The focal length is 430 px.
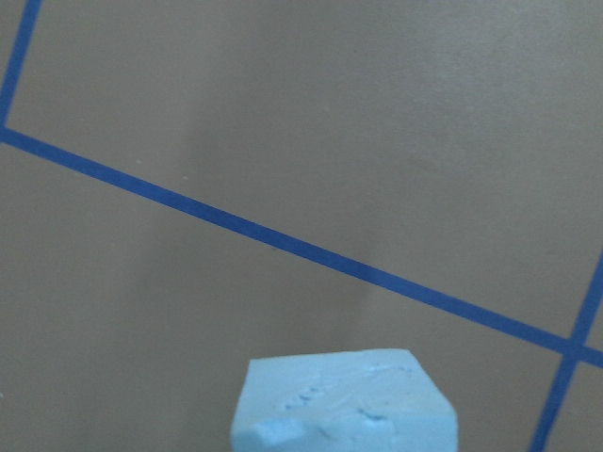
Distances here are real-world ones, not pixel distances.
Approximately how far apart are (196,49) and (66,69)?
9.0 centimetres

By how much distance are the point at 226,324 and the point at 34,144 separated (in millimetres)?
178

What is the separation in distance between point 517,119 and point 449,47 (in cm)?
6.2

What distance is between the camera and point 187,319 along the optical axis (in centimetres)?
28.9

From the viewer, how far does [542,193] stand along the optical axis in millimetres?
271

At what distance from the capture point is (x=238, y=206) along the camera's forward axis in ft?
0.935

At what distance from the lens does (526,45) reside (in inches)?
10.60

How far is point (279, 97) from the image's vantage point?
0.923ft

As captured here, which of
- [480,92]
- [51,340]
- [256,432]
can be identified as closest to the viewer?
[256,432]

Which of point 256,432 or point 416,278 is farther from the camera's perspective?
point 416,278

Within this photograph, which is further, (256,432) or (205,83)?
(205,83)

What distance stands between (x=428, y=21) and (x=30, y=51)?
0.264m

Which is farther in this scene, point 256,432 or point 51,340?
point 51,340

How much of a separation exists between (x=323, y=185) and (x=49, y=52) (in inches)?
8.09

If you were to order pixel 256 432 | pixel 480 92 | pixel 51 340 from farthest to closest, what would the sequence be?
pixel 51 340 > pixel 480 92 > pixel 256 432

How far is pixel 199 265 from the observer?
28.8cm

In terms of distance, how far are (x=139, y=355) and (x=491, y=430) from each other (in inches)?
9.22

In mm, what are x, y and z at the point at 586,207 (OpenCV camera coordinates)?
(176, -10, 268)

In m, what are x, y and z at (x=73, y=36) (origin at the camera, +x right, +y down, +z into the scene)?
(-0.153, -0.126, 0.290)

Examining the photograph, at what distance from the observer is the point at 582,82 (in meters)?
0.267

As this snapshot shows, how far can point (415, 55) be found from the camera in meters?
0.275

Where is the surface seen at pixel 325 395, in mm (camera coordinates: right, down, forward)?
(7, 52, 132)

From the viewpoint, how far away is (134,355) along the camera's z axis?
0.292 metres
